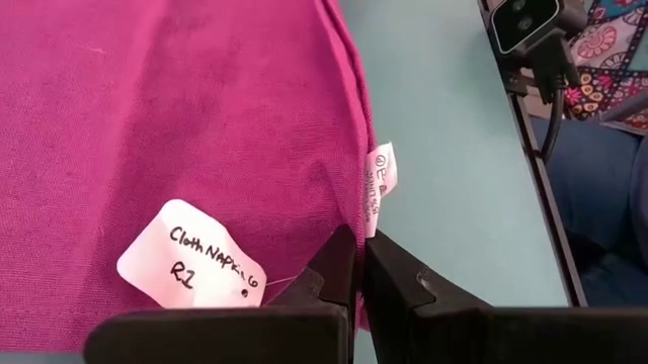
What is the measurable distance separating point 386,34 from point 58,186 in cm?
20.3

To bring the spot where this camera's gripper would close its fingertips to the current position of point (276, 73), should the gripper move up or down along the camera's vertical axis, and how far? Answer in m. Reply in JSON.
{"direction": "up", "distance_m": 0.072}

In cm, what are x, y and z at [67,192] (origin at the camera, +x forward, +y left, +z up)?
(12.0, 9.6, -0.3)

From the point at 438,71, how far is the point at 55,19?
0.698 feet

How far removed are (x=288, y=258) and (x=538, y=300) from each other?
14.3 centimetres

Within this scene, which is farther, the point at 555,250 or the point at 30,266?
the point at 555,250

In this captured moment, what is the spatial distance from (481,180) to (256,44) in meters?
0.150

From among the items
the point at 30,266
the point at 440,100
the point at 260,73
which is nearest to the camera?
the point at 30,266

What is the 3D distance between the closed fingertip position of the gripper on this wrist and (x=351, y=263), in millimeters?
32

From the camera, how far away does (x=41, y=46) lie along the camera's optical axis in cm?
13.3

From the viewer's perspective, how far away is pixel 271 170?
0.451 ft

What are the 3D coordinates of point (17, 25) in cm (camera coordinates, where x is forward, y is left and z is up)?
(13.3, 12.6, 6.5)

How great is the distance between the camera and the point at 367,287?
90mm

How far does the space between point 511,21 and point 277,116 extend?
0.201m

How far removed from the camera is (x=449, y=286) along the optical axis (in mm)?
66

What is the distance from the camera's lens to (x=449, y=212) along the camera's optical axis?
184 millimetres

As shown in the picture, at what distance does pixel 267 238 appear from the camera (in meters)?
0.128

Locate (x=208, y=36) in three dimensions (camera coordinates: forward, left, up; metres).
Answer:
(0.155, 0.056, 0.071)

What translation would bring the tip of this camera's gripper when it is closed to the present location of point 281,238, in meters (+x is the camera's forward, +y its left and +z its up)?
(0.019, 0.028, -0.002)

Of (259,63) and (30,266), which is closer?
(30,266)

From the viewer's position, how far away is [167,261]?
10.9cm

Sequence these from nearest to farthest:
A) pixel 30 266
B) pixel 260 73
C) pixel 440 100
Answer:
pixel 30 266 → pixel 260 73 → pixel 440 100

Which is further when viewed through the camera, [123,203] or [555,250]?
[555,250]

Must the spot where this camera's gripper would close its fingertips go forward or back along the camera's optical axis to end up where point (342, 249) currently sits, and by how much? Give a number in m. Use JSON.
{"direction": "back", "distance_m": 0.024}

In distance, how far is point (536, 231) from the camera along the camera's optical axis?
19.6 centimetres

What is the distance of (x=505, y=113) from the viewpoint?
0.231m

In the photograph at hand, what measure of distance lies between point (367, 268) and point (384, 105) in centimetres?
13.5
